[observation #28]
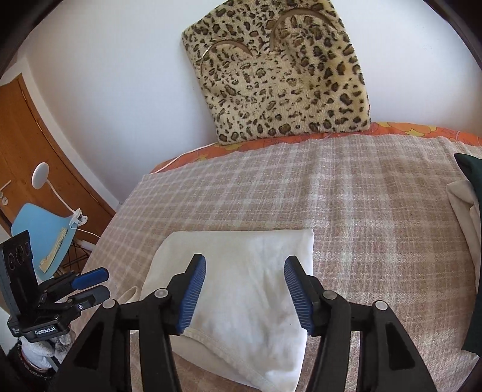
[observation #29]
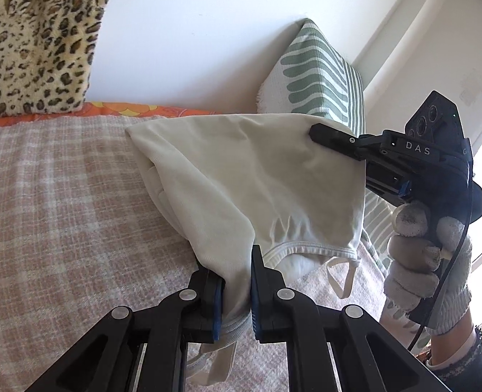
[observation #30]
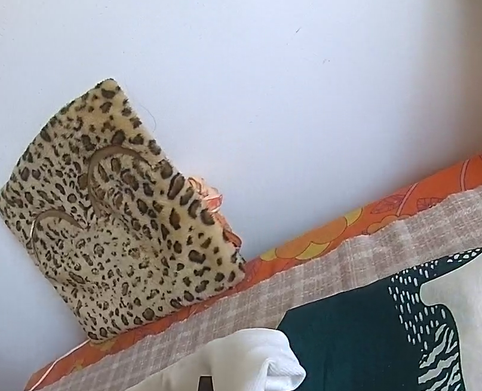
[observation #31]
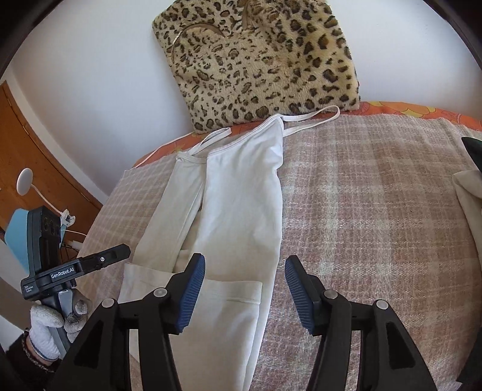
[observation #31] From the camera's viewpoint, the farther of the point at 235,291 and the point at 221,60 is the point at 221,60.
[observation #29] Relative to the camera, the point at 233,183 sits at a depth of 14.5 cm.
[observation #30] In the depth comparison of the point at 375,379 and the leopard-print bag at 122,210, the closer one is the point at 375,379.
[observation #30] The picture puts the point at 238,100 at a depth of 50.7 cm.
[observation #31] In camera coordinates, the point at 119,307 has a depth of 6.4 cm.
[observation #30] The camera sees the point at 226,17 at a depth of 45.4 cm.
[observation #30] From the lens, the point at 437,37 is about 42.5 cm away.
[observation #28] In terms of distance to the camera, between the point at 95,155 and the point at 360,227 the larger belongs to the point at 95,155.
